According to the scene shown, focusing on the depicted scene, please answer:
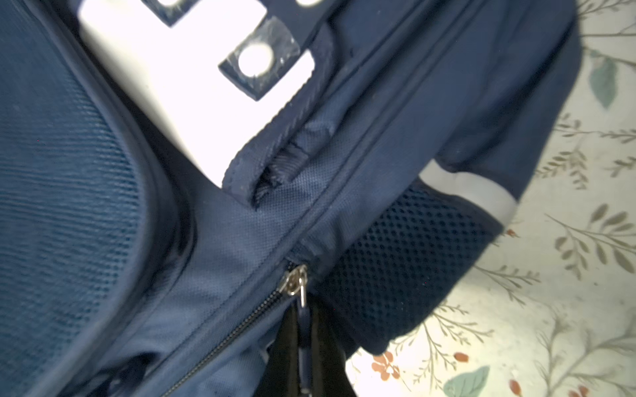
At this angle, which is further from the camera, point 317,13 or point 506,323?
point 506,323

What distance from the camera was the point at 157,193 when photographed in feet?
0.224

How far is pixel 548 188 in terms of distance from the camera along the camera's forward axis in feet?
0.487

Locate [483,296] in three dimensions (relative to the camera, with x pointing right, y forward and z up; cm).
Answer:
(11.8, 14.9, -6.5)

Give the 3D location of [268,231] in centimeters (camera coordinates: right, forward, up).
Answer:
(-1.5, 8.3, -1.3)

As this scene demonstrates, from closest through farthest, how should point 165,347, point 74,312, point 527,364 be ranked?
point 74,312 → point 165,347 → point 527,364

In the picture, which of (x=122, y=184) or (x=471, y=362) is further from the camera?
(x=471, y=362)

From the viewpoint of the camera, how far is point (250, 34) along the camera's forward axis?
0.253 ft

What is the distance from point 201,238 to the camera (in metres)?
0.084

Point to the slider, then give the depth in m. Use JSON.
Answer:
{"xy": [297, 282], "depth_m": 0.087}

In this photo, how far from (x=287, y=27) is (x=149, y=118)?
5.9cm

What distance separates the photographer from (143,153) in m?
0.071

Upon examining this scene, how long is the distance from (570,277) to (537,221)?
0.115 ft

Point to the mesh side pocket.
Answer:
[396,268]

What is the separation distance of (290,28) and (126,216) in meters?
0.075

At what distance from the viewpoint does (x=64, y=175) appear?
71mm

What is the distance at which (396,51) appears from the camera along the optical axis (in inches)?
3.00

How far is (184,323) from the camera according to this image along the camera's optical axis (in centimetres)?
8.4

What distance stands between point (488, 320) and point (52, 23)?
257mm
